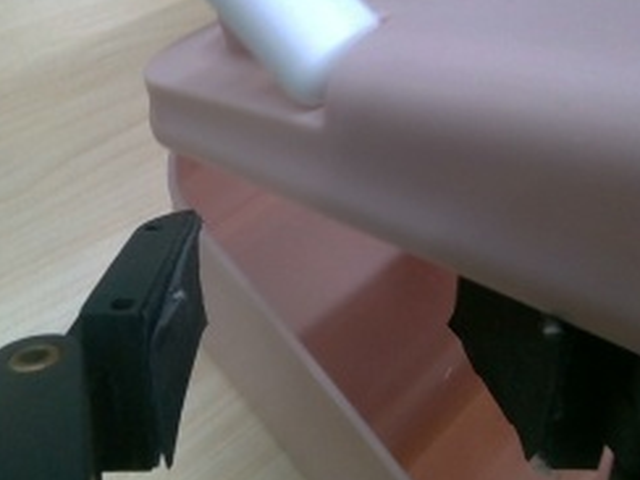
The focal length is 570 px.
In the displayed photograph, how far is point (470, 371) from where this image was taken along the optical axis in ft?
0.98

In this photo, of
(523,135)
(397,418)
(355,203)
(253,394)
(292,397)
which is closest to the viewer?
(523,135)

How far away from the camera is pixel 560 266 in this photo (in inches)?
2.81

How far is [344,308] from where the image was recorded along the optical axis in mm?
290

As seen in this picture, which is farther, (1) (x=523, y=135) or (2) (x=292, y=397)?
(2) (x=292, y=397)

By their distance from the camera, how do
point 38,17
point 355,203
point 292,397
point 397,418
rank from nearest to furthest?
point 355,203
point 292,397
point 397,418
point 38,17

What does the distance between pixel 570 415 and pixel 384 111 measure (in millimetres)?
50

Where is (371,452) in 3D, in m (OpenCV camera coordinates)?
(0.015, 0.063, 0.173)

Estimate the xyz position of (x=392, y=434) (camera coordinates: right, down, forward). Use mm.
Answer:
(33, 91, 274)

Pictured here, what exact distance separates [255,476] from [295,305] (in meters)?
0.08

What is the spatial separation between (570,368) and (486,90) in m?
0.04

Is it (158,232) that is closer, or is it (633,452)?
(633,452)

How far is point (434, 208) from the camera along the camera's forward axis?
81 mm

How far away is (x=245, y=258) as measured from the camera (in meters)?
0.28

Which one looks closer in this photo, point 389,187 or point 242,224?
point 389,187

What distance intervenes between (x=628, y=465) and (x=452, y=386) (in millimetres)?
226

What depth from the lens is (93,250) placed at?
26.8 cm

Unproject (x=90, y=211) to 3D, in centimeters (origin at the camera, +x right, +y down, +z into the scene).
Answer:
(-11.4, -1.4, 27.4)

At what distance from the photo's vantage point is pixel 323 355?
10.98 inches

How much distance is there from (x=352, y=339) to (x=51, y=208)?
6.36 inches

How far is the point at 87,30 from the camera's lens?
30.8 centimetres

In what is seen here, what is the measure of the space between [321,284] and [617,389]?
0.711ft

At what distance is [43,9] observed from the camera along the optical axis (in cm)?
30.5
